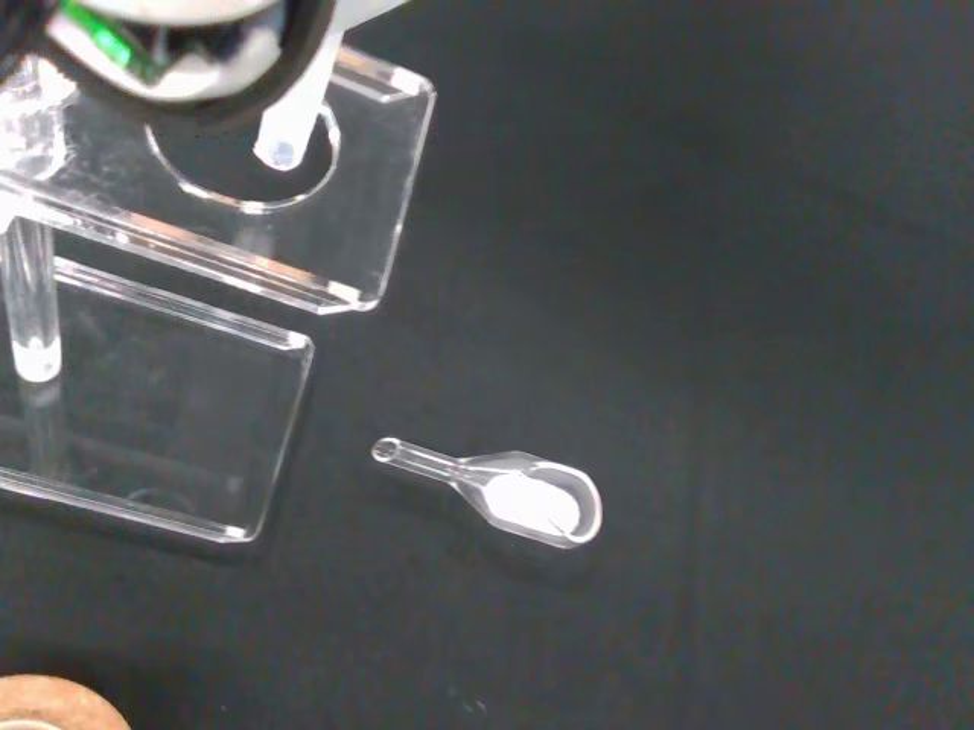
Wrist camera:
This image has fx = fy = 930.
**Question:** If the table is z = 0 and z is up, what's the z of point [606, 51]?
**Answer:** 0.0 cm

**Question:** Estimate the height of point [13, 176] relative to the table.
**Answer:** 17.9 cm

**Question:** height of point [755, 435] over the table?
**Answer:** 0.0 cm

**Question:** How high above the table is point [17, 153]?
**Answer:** 18.0 cm

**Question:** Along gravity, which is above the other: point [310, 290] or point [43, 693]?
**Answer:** point [310, 290]

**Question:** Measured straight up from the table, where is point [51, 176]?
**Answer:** 18.0 cm

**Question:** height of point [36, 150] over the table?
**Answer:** 18.0 cm

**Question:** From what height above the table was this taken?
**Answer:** 37.6 cm

